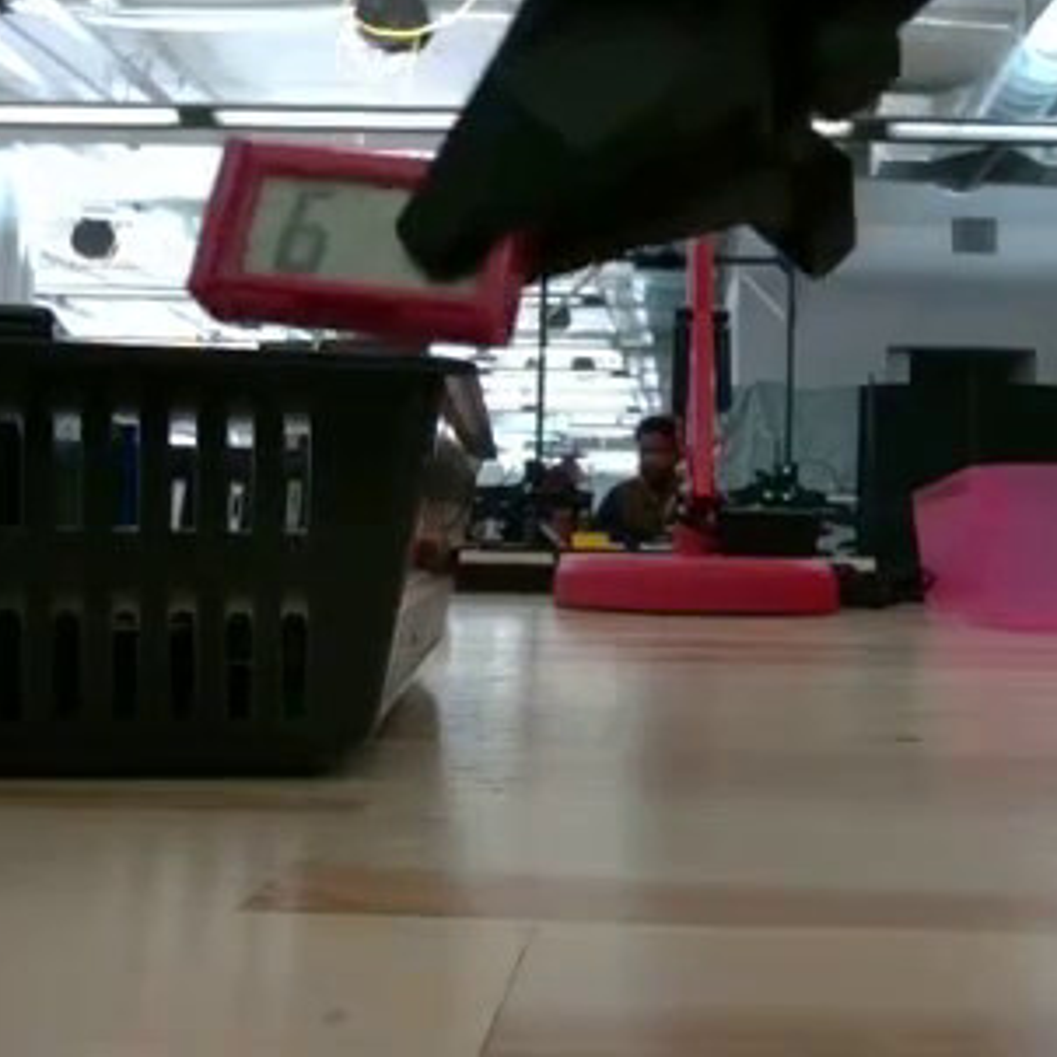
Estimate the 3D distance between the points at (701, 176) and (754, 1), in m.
0.053
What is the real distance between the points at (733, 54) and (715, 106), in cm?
1.4
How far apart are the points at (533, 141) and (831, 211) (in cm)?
9.3
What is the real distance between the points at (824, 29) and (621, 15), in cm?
5.5
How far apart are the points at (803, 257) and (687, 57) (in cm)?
9.6
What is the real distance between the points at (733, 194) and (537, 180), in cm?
5.0
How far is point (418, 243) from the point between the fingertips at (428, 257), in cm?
1.1
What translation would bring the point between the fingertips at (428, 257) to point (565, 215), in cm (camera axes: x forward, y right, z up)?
0.8, 2.7, 1.0
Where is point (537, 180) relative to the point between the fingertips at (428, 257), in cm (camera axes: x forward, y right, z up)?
-1.9, 2.4, 1.2
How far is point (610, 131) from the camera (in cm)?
20.7
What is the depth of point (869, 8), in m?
0.224
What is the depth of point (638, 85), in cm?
20.5
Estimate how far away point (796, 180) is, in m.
0.305
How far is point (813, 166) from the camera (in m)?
0.288
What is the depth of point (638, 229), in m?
0.241
